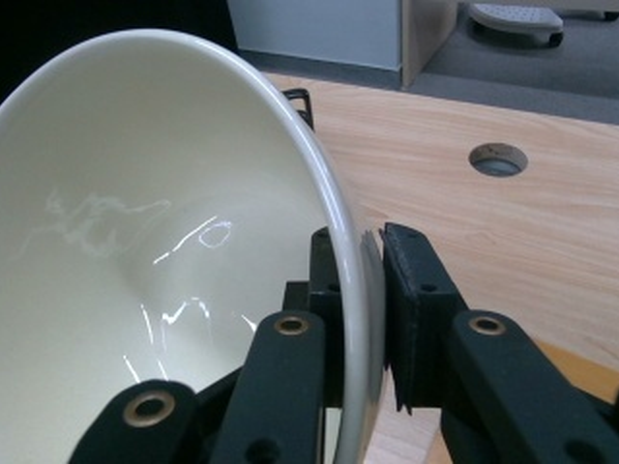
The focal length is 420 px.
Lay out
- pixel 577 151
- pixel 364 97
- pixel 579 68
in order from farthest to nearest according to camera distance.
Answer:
pixel 579 68
pixel 364 97
pixel 577 151

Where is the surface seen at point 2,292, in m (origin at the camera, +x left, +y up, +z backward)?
(0.111, -0.022, -0.156)

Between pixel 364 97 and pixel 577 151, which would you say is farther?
pixel 364 97

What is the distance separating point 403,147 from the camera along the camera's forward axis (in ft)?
1.302

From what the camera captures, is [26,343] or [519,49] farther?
[519,49]

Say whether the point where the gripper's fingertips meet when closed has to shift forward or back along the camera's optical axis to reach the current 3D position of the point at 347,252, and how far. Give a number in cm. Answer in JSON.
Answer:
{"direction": "back", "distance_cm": 3.7}

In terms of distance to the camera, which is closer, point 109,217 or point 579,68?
point 109,217

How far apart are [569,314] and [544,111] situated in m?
1.358

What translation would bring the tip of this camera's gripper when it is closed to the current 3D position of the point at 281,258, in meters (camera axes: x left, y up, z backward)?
(0.025, -0.004, -0.052)

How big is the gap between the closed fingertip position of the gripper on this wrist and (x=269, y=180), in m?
0.062

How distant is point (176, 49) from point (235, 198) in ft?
0.237

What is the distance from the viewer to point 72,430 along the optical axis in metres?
0.157

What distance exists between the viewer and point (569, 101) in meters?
1.384

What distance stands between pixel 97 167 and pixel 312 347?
13.3 cm

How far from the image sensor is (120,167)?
165 mm

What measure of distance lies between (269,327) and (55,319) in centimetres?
13.6

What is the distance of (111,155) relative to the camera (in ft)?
0.524

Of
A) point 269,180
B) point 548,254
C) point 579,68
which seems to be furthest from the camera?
point 579,68

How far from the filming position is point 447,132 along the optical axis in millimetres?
402

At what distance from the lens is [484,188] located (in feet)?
1.122

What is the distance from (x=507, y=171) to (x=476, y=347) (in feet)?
1.094

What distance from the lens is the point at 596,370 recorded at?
0.227 m

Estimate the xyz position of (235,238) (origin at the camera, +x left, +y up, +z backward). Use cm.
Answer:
(3.0, -0.3, -17.1)

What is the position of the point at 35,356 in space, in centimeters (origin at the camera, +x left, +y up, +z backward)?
(10.2, -4.7, -16.1)

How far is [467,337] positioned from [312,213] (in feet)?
0.316

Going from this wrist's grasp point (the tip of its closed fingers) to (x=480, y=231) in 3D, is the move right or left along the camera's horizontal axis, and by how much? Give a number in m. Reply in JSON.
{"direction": "right", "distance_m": 0.115}

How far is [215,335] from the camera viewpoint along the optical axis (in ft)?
0.554
